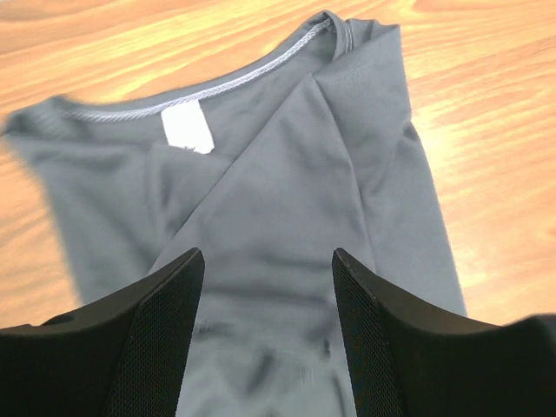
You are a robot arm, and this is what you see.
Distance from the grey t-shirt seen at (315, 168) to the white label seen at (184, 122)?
Approximately 86 mm.
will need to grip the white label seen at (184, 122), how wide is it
26 mm, roughly.
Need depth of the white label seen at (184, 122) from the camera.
Maybe 206 mm.
